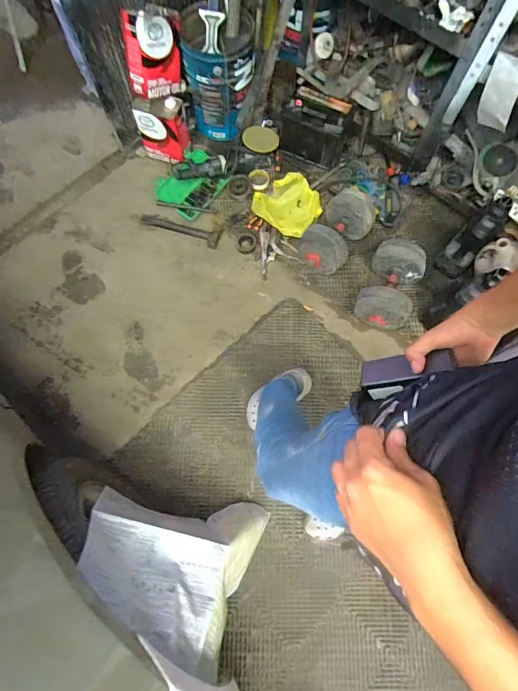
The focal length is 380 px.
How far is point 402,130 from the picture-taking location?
4.908 feet

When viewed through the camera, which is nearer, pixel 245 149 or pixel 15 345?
pixel 15 345

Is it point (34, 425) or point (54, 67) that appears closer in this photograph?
point (34, 425)

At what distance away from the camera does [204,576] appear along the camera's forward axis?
31.75 inches

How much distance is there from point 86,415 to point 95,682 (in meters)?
0.814

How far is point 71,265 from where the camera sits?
1452 millimetres

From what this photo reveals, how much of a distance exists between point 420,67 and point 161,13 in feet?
2.985

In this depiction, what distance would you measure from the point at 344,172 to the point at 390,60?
16.13 inches

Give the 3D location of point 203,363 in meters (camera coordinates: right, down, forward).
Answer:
(-0.202, 0.065, 1.363)

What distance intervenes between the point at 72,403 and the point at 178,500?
19.32 inches

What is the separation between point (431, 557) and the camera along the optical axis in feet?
0.897

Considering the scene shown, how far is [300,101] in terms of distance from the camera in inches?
58.09

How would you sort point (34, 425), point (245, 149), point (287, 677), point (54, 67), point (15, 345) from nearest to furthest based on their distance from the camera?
point (287, 677), point (34, 425), point (15, 345), point (245, 149), point (54, 67)

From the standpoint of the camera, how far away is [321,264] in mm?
1380

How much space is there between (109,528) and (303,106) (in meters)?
1.567

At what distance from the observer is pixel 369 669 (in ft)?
3.599

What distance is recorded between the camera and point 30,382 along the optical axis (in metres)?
1.296

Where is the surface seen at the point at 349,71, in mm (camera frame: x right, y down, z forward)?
(360, -1092, 1498)

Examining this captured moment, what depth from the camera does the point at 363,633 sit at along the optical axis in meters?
1.124

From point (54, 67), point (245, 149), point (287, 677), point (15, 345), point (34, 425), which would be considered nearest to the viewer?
point (287, 677)

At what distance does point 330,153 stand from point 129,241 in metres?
0.924

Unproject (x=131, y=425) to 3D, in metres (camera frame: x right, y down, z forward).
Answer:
(-0.435, 0.271, 1.278)

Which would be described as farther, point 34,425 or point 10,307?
point 10,307
